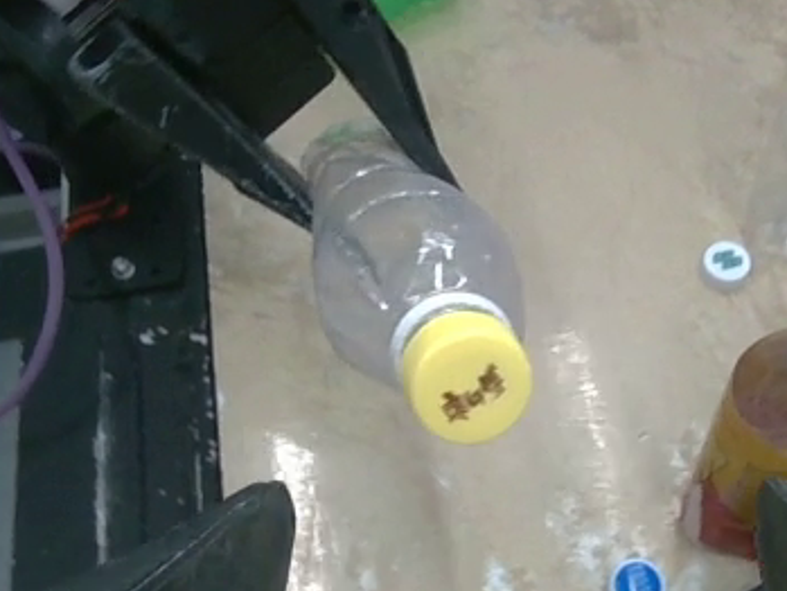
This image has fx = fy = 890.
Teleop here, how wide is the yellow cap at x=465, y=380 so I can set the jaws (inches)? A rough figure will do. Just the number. 1
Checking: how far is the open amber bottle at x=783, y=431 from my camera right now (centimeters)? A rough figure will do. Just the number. 35
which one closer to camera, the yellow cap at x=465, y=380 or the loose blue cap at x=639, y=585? yellow cap
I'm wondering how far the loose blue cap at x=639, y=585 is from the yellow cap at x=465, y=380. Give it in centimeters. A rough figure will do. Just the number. 28
